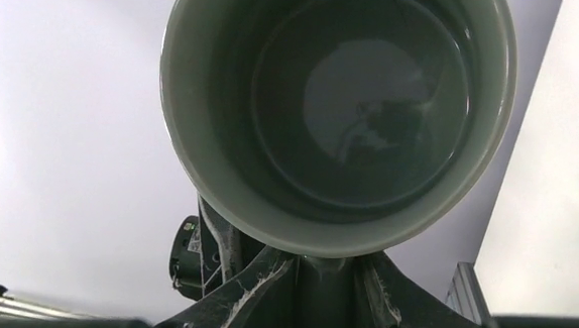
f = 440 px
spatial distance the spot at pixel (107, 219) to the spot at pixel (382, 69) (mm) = 772
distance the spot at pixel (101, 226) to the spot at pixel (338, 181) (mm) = 772
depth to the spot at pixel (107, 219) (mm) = 809
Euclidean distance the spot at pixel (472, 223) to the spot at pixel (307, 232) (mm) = 638
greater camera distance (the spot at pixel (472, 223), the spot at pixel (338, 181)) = spot at pixel (472, 223)
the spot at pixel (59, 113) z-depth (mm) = 763
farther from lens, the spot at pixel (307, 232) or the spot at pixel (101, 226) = spot at pixel (101, 226)
